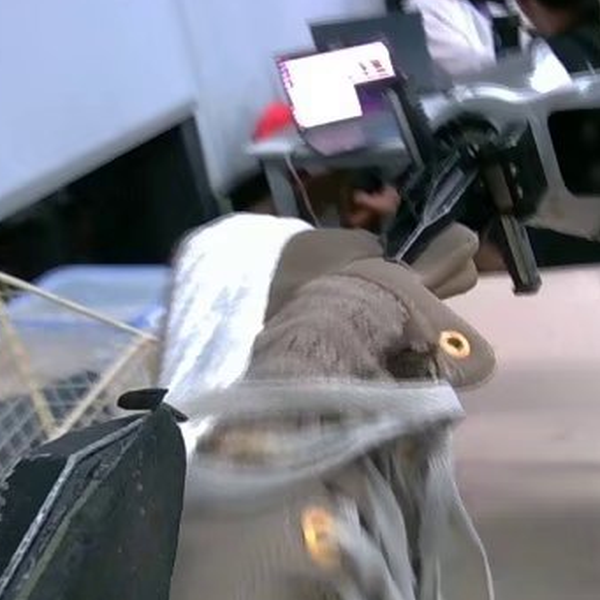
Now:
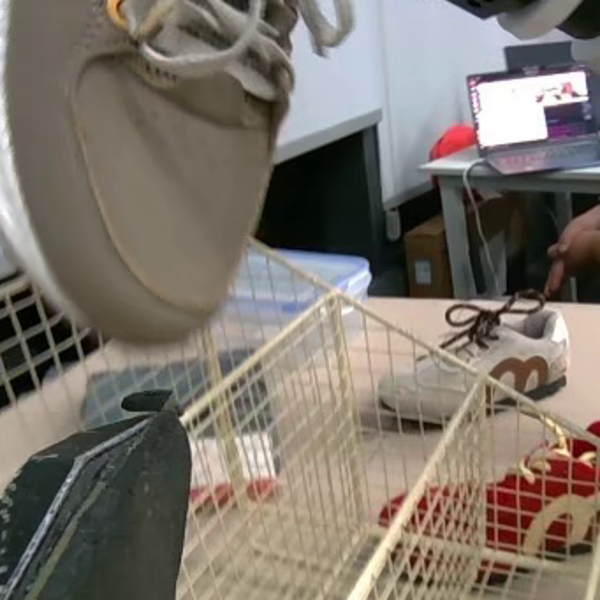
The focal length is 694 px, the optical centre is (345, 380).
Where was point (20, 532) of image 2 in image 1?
on the gripper
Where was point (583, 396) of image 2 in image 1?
hidden
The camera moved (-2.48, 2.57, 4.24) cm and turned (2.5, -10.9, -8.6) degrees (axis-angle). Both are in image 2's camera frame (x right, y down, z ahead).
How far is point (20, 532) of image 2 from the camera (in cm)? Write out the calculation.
Match in image 1: it moves with the camera, so can't triangulate
Depth by eye ≈ 6.3 cm
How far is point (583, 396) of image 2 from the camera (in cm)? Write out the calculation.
Match in image 1: hidden, so can't triangulate
Depth by eye ≈ 57.2 cm
